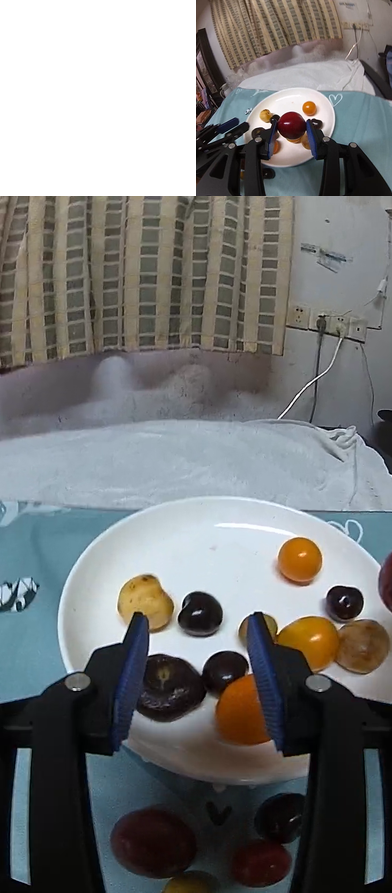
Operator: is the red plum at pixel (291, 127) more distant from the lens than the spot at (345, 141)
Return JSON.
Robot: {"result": false}
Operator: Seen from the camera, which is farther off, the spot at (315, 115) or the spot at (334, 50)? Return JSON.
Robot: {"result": "spot at (334, 50)"}
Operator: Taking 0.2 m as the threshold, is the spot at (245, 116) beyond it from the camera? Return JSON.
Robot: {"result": true}
